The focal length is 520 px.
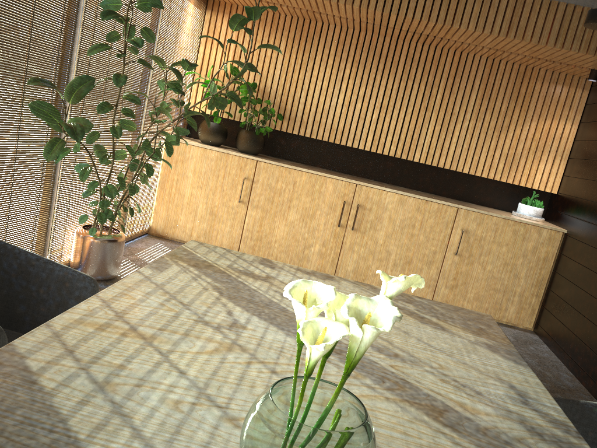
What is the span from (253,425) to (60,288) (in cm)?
171

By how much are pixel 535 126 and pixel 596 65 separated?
1051 millimetres

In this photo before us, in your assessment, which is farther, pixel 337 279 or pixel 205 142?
pixel 205 142

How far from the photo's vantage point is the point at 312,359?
40.2 inches

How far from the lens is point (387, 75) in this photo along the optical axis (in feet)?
22.0

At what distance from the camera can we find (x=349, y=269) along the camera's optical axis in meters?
6.34

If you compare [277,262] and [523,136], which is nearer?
[277,262]

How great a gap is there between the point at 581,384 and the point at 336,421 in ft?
15.3

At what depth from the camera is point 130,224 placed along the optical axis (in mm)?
5943

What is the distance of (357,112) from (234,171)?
1.76m

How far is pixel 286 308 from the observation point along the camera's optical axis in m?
2.33

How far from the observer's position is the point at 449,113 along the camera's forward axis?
6.50 meters

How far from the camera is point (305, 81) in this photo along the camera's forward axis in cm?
665

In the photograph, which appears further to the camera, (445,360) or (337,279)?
(337,279)

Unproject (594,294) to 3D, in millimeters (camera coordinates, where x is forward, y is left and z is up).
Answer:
(5013, -2869, -681)

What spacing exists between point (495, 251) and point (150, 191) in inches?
165

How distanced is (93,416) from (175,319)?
68 centimetres

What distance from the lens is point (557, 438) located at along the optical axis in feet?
5.54

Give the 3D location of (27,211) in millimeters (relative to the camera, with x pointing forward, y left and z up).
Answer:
(3965, 2077, 96)

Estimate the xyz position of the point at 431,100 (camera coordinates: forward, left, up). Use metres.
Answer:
(6.50, -1.67, 1.56)

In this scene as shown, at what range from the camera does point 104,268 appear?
4.61m

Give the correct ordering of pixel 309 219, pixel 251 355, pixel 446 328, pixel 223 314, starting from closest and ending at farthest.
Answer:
pixel 251 355
pixel 223 314
pixel 446 328
pixel 309 219

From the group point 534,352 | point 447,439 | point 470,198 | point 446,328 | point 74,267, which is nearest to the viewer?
point 447,439
